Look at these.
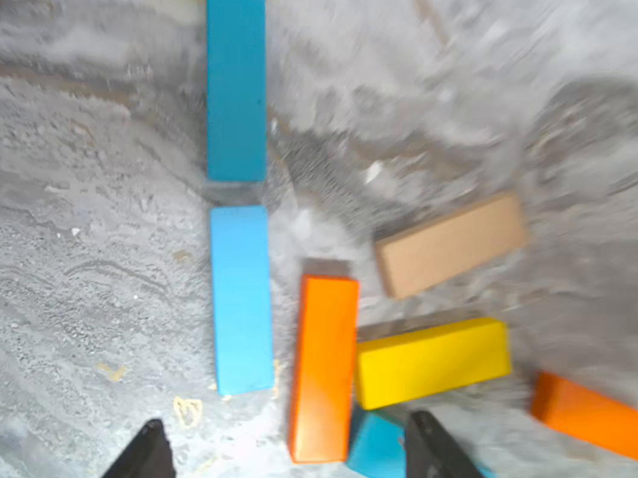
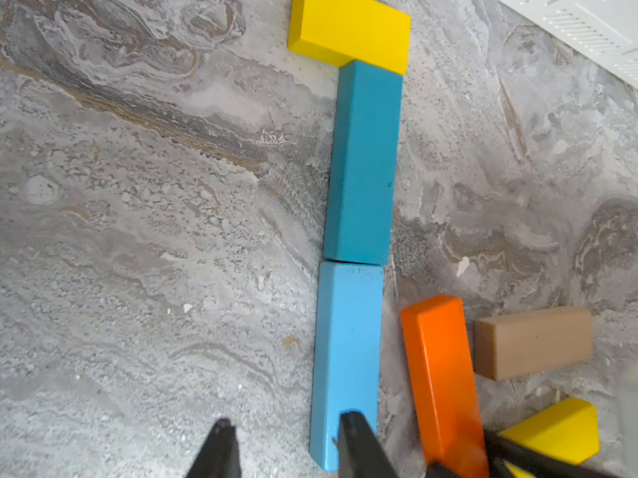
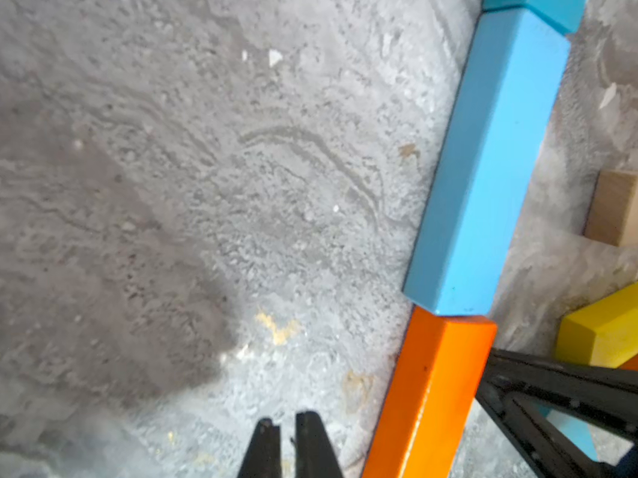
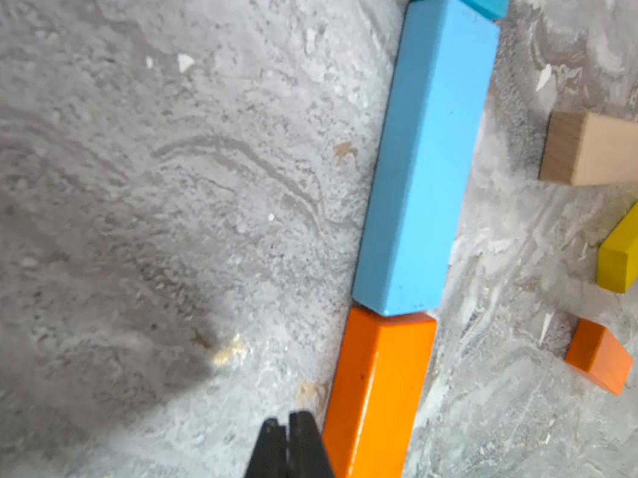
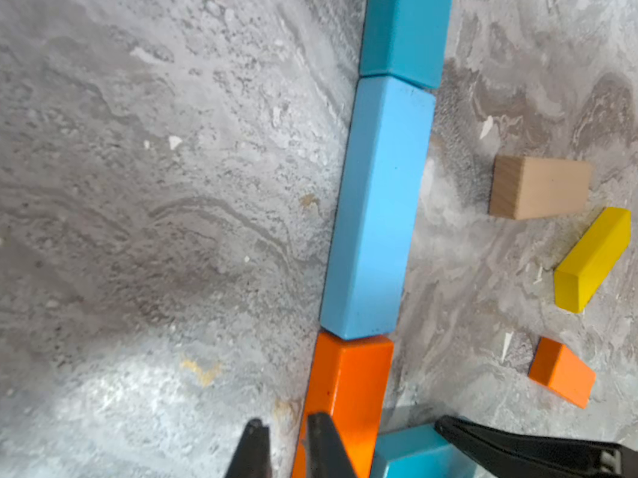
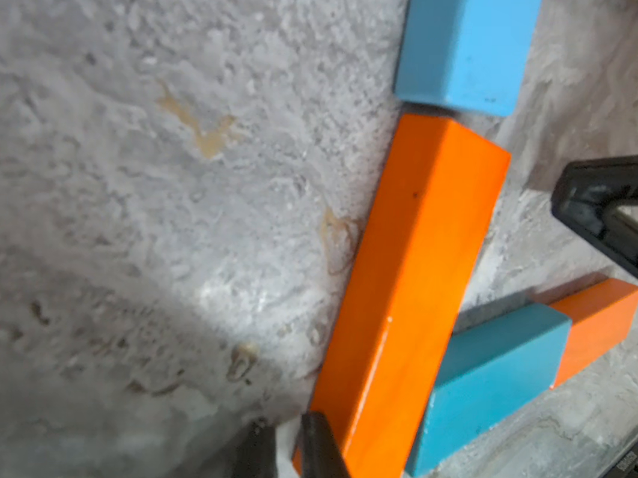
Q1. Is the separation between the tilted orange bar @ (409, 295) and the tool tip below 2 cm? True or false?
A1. False.

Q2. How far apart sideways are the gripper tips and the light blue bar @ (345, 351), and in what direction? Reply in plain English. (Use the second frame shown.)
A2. Relative to the jaws, the side-to-side position of the light blue bar @ (345, 351) is 2.6 cm to the right.

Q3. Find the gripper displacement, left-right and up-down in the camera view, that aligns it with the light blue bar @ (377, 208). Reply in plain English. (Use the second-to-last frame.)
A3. Aiming the tool tip at the light blue bar @ (377, 208) without moving forward requires 3.1 cm to the right and 2.3 cm up.

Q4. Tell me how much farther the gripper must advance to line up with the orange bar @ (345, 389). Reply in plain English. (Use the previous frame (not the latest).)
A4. Along the gripper's pointing direction, the orange bar @ (345, 389) lies ahead of the fingertips by 3.9 cm.

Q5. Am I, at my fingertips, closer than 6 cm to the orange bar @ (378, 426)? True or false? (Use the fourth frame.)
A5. True.

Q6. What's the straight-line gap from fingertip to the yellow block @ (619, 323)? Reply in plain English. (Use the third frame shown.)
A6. The straight-line distance between the gripper tips and the yellow block @ (619, 323) is 18.4 cm.

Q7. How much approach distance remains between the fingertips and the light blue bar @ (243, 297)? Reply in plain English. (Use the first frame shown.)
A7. Projected onto the approach axis, the distance from the fingertips to the light blue bar @ (243, 297) comes to 9.4 cm.

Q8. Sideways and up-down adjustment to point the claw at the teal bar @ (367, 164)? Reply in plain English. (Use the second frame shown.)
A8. The alignment correction needed for the teal bar @ (367, 164) in the gripper frame is 3.7 cm to the right and 1.7 cm up.

